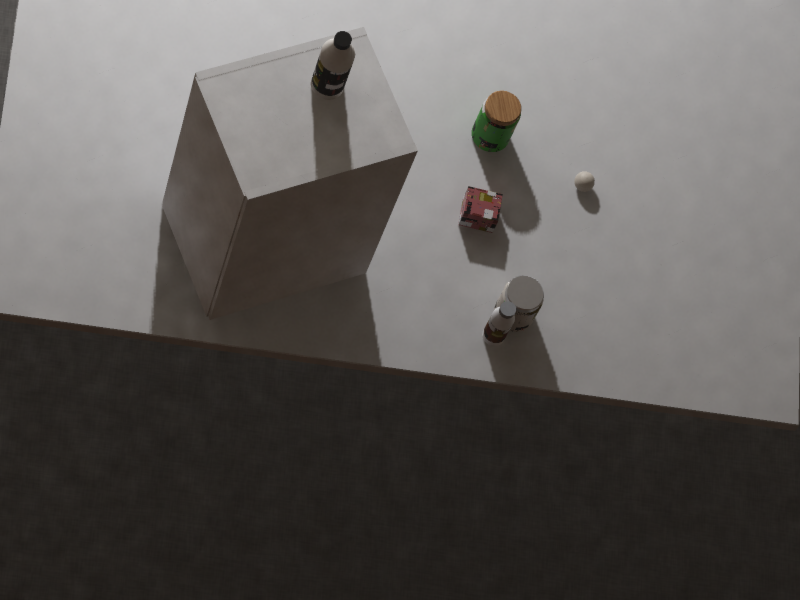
**Question:** What's the straight distance from the jar seen at (523, 300) over to the bottle seen at (333, 66)?
**Answer:** 0.72 meters

**Question:** Camera-to-ball seen at (584, 181) range?
**Answer:** 5.57 meters

**Question:** Estimate the distance from the camera to the jar seen at (523, 300).
**Answer:** 5.37 meters

**Question:** What distance is there between the surface at (255, 263) and the ball seen at (584, 181)?
**Answer:** 0.75 meters

**Question:** Estimate how far from the lens the bottle seen at (333, 66) is.
**Answer:** 4.88 meters

**Question:** What depth would a depth sensor at the camera report for the surface at (130, 143)?
**Answer:** 5.46 meters

**Question:** Based on this photo, what's the distance between the surface at (227, 324) and the surface at (86, 89)?
**Answer:** 0.55 meters

